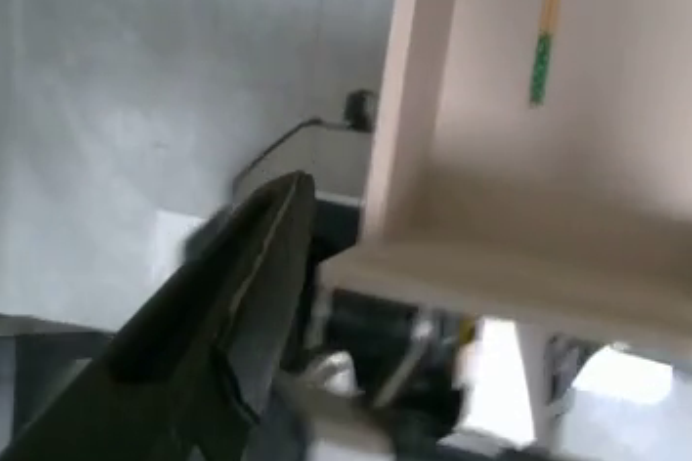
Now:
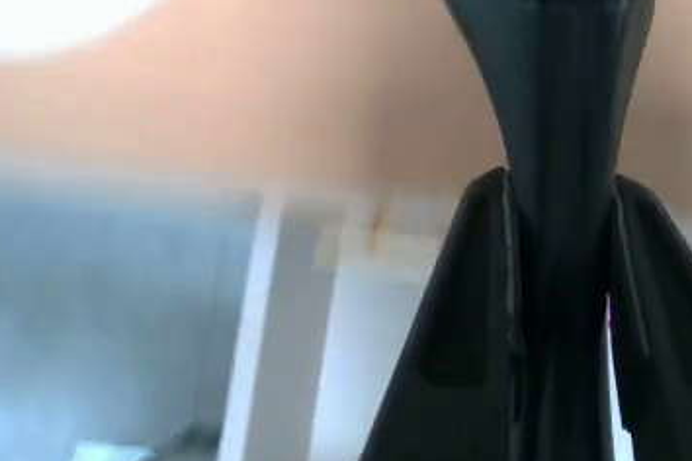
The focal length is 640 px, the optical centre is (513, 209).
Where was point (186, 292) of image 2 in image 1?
[293, 12]
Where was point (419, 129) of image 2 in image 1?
out of view
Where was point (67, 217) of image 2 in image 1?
out of view
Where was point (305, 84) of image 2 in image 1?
out of view
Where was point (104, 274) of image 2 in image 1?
out of view
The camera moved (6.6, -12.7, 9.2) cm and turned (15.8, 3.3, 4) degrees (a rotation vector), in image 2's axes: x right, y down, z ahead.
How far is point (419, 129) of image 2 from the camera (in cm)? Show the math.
Match in image 1: out of view, so can't triangulate
Depth by eye ≈ 18.8 cm
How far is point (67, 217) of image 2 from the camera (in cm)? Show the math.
Match in image 1: out of view, so can't triangulate
Depth by eye ≈ 97.0 cm
